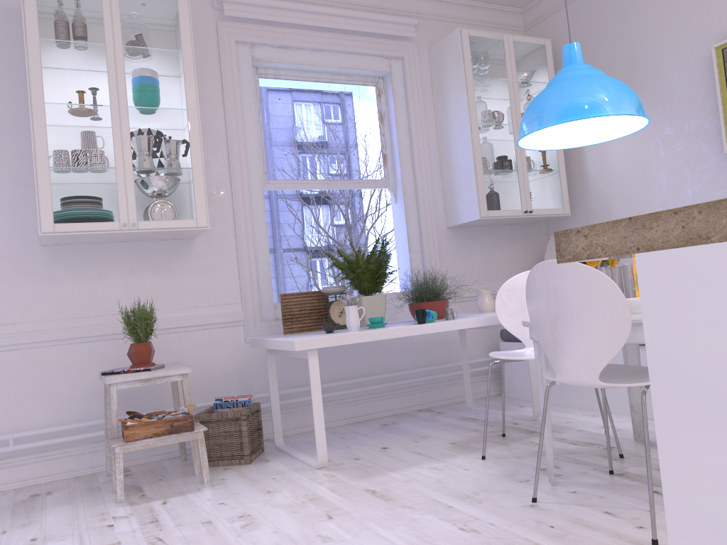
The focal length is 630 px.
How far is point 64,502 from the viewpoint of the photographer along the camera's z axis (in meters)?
2.82

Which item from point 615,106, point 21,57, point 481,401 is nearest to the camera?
point 615,106

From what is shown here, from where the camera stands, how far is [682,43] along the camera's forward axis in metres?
3.83

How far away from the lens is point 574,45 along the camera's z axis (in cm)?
278

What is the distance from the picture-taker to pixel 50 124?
3085 mm

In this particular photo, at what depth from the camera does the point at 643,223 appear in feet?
2.46

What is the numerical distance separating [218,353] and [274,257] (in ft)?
12.4

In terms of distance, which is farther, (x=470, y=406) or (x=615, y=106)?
(x=470, y=406)

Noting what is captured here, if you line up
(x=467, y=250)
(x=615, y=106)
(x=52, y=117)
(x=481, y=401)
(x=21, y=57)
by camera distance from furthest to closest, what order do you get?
(x=467, y=250) → (x=481, y=401) → (x=21, y=57) → (x=52, y=117) → (x=615, y=106)

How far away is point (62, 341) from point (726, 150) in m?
3.82

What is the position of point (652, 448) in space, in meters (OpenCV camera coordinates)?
(1.27, 0.77, 2.77)

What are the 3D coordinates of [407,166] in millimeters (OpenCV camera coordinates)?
(316, -757, 4488)

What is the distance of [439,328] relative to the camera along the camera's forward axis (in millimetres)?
3252

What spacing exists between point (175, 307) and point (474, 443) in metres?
1.84

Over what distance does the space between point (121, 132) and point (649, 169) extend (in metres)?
3.22

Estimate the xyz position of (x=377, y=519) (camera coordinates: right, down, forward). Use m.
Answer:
(0.05, 0.87, 2.21)

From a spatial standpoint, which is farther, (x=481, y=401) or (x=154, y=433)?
(x=481, y=401)

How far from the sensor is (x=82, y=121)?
3.15 m

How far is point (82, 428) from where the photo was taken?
3.39 meters

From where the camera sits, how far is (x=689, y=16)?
378 centimetres

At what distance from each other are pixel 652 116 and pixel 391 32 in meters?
1.81

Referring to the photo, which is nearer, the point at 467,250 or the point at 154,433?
the point at 154,433

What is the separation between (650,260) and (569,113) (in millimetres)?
1992
